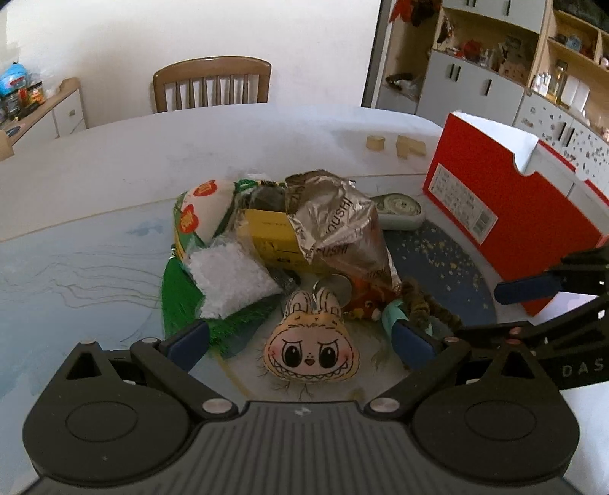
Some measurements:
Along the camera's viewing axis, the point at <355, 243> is 14.7 cm out.
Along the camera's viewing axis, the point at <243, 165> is 32.0 cm out.
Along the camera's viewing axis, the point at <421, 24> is 205.5 cm out.
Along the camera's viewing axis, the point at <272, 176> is 30.8 cm out.
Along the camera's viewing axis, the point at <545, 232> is 18.1 cm out.
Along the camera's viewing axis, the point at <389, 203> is 27.1 cm out.
